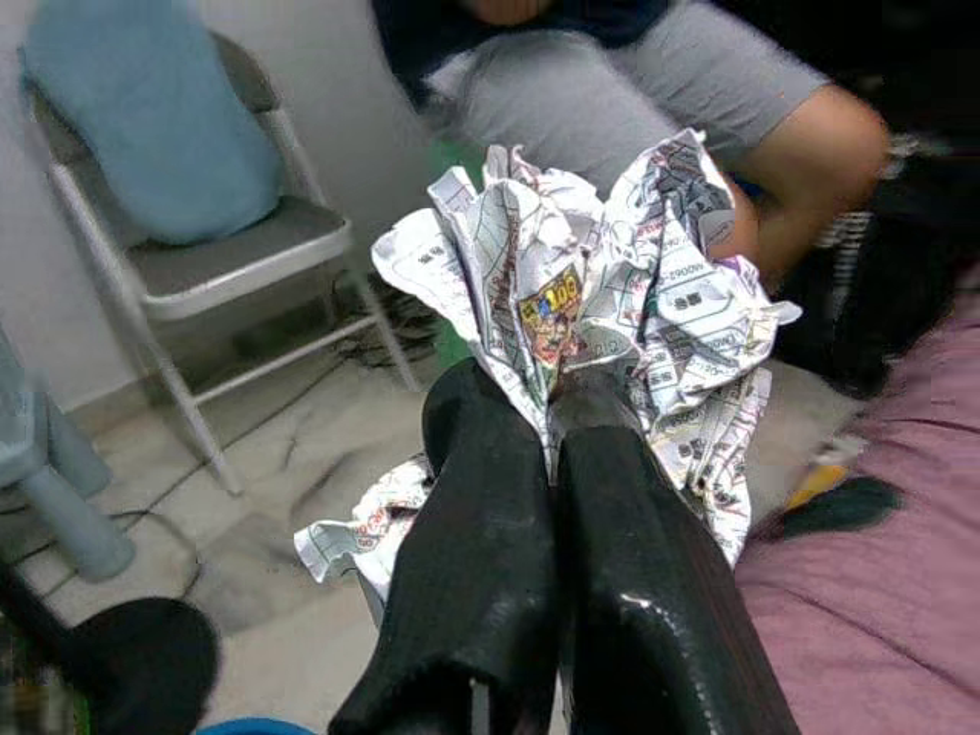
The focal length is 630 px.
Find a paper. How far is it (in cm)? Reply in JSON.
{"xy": [556, 282], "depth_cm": 9.4}
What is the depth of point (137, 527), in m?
1.074
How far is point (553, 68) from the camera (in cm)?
65.7
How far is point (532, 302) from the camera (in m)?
0.092
